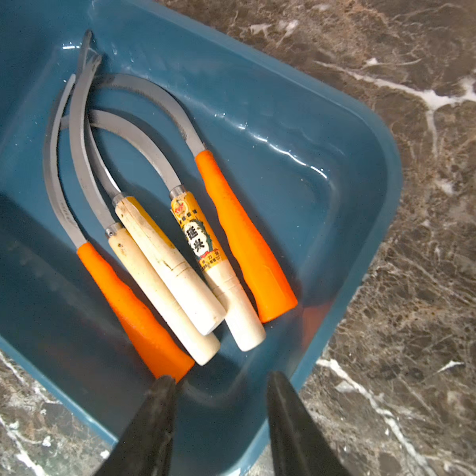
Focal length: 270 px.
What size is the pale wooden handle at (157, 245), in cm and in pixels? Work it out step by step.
True size ~ 12.6 cm
Opposite edges: (123, 199), (216, 326)
Apparent size = sqrt((216 - 123)**2 + (326 - 199)**2) = 157 px
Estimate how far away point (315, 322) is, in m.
0.16
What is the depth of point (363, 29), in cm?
23.1
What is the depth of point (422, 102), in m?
0.22
